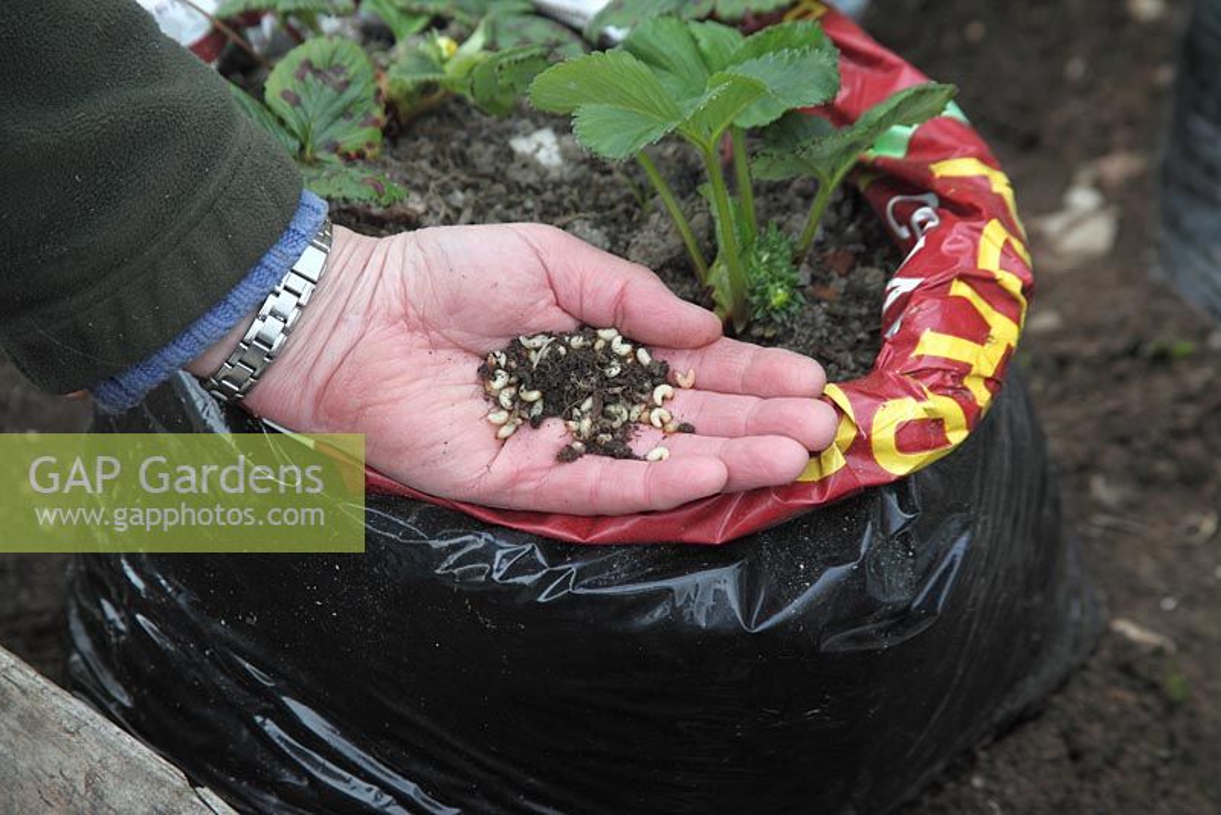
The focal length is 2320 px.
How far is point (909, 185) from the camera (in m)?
0.800
